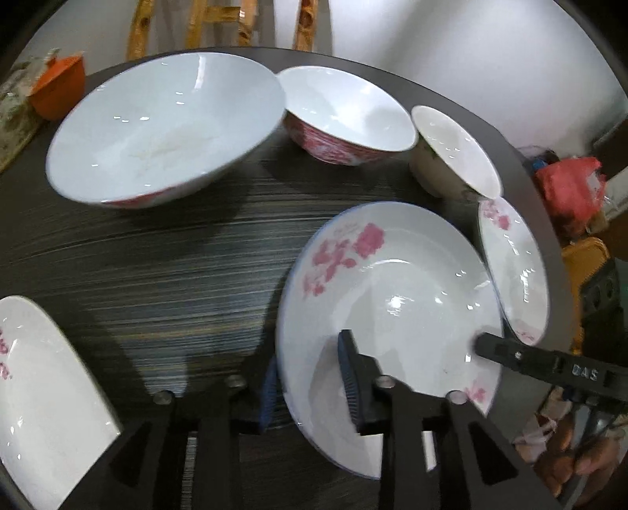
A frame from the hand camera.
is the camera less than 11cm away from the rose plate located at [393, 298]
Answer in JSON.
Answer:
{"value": false}
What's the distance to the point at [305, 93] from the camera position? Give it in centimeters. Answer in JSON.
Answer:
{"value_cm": 15.7}
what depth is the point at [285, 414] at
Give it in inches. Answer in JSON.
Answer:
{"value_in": 4.5}
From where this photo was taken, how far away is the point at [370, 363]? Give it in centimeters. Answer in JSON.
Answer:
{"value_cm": 9.0}
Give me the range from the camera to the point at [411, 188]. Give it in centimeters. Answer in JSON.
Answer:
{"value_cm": 19.7}
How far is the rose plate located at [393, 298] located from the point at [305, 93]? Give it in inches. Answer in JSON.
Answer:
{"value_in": 6.7}
